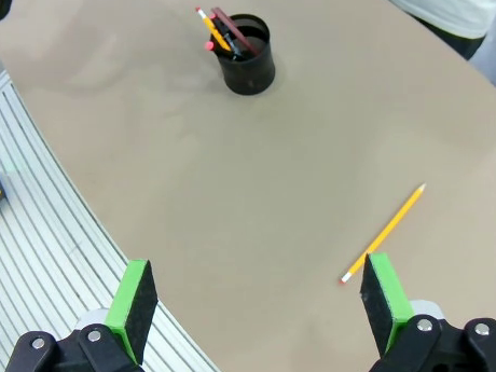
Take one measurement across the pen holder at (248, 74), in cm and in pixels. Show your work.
Physical size ≈ 12.1 cm
Edge pixels: (236, 14), (249, 94)
Size in pixels = √((249 - 236)² + (94 - 14)²) = 81 px
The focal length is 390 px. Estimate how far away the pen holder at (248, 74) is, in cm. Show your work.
Depth = focal length × physical size / size in pixels = 390 × 12.1 / 81 = 58.3 cm
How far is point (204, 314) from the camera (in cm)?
50.4
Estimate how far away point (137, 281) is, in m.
0.129
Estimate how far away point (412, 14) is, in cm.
75.2
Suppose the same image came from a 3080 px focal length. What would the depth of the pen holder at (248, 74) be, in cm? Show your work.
Depth = focal length × physical size / size in pixels = 3080 × 12.1 / 81 = 460.1 cm
